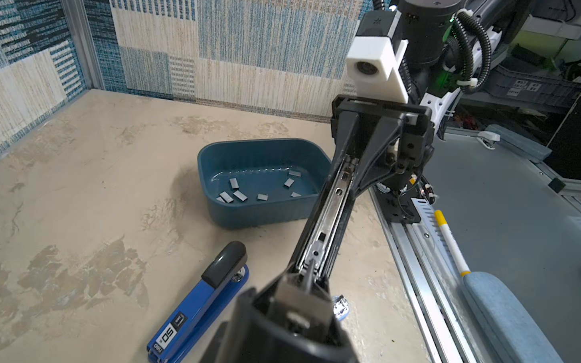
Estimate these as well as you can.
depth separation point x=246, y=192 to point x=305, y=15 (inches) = 7
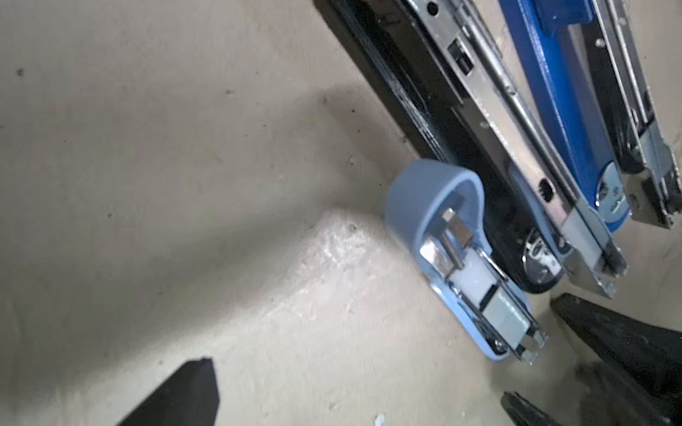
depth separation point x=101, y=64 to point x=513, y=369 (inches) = 4
